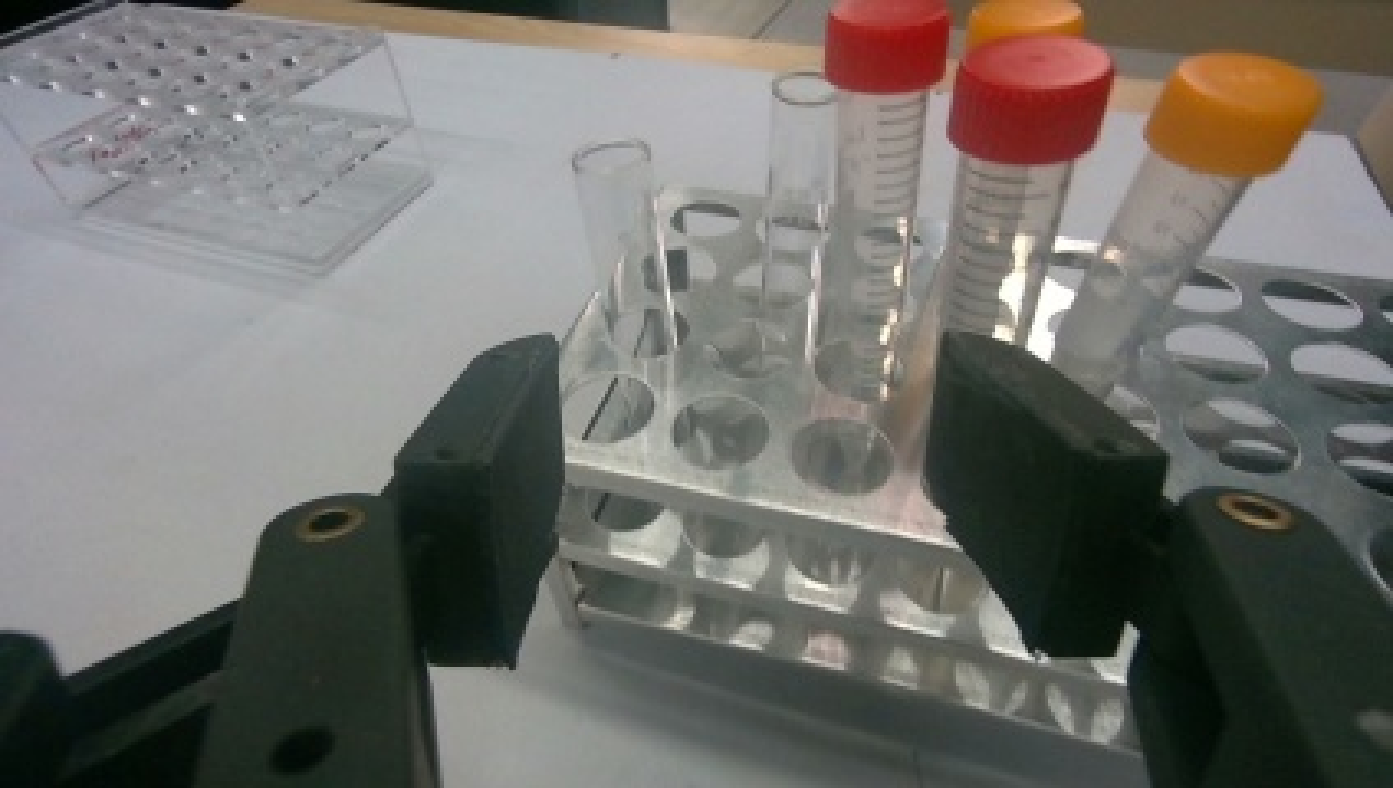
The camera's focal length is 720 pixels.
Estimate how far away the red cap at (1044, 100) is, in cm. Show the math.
Actual span: about 2.0 cm
Edge pixels: (954, 100), (1105, 100)
Span in pixels = 1105 - 954 = 151 px
Distance from the camera = focal length * actual span / span in pixels = 720 * 2.0 / 151 = 9.5 cm
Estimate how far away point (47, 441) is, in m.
0.240
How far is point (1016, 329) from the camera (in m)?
0.122
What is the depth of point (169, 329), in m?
0.280
